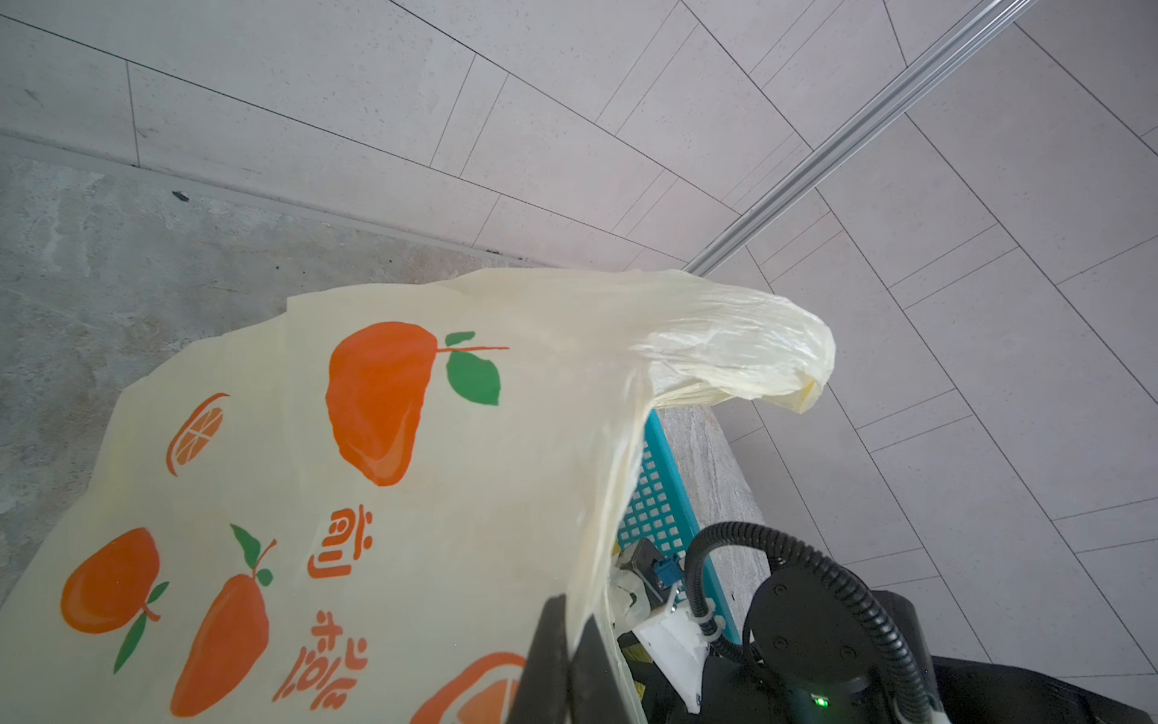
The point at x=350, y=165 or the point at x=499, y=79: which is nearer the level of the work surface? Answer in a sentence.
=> It's the point at x=350, y=165.
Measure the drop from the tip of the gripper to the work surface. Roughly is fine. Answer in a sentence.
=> I'd estimate 25 cm.
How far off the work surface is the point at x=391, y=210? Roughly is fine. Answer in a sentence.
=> Its height is 0 cm.
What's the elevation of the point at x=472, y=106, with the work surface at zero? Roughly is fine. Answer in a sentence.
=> Its height is 14 cm.
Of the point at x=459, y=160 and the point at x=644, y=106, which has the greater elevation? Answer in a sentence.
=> The point at x=644, y=106 is higher.
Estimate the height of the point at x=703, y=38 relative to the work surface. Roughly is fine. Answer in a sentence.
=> It's 31 cm up.
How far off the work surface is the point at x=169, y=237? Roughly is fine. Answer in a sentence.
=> Its height is 0 cm.
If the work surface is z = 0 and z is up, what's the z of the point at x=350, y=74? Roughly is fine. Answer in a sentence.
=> Its height is 11 cm.
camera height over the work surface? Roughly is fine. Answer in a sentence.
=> The camera is at 34 cm.
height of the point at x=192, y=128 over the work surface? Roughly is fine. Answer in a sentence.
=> It's 2 cm up.
